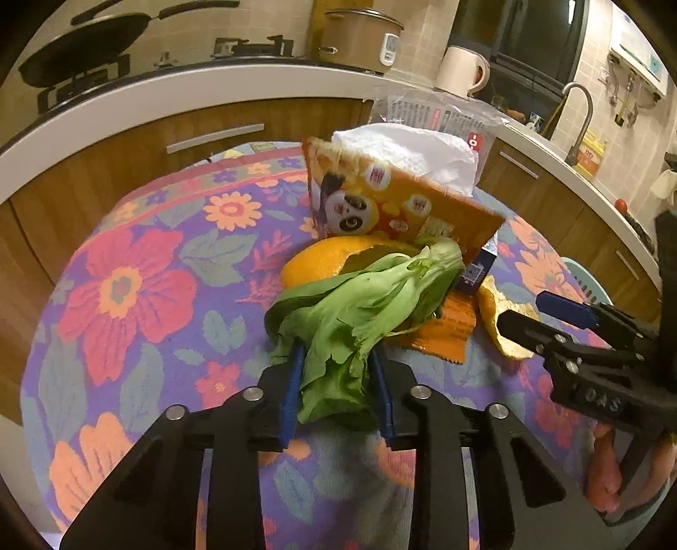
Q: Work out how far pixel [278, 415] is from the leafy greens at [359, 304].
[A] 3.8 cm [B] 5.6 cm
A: [B]
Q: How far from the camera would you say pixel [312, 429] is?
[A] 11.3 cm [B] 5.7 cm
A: [A]
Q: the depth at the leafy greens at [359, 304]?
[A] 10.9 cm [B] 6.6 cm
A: [A]
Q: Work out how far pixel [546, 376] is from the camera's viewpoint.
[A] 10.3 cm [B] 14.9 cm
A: [B]
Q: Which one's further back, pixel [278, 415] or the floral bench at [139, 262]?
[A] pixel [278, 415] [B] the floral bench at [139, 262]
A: [B]
